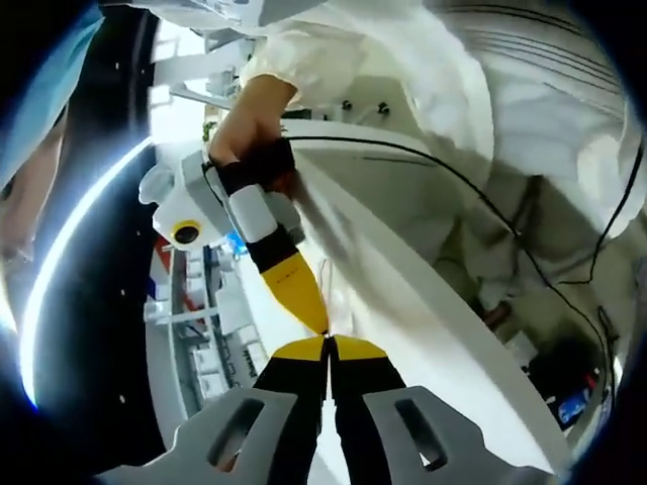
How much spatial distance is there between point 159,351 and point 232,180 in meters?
3.791

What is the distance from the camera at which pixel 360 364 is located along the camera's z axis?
0.080 m

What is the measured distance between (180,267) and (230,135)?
4.065 meters

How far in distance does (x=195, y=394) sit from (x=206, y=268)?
2086 millimetres

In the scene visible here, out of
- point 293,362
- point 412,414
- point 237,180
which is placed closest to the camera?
point 412,414

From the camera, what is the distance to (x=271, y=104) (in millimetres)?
152

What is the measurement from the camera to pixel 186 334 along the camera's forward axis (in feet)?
8.265

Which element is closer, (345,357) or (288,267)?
(345,357)

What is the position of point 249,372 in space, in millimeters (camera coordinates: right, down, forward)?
(-1105, 1785, 2448)

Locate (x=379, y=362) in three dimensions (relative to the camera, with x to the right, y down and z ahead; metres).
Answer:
(0.022, 0.051, 0.080)

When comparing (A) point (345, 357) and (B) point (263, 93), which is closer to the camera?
(A) point (345, 357)

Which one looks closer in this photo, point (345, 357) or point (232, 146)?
point (345, 357)

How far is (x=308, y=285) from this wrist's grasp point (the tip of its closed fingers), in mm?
30

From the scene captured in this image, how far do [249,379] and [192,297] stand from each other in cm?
145.3

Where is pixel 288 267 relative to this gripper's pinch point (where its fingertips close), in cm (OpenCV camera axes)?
(-2.3, -3.5, 1.2)

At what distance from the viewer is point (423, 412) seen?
0.152ft

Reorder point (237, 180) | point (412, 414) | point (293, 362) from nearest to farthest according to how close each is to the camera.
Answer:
1. point (412, 414)
2. point (293, 362)
3. point (237, 180)

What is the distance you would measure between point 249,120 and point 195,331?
3.478 meters

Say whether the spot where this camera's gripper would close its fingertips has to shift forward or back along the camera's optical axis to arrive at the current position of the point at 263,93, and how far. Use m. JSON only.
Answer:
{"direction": "forward", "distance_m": 0.023}

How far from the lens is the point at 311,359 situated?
83 millimetres

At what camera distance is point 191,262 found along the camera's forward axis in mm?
3020

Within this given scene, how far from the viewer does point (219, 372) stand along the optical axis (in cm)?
181.7

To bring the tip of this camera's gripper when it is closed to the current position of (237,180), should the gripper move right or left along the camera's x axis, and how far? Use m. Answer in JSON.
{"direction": "left", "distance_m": 0.060}

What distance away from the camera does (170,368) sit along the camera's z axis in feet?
6.991

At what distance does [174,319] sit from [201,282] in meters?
0.754

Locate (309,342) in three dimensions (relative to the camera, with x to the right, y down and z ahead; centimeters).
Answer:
(-0.9, 4.8, 9.6)

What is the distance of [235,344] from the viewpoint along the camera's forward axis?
2.734 m
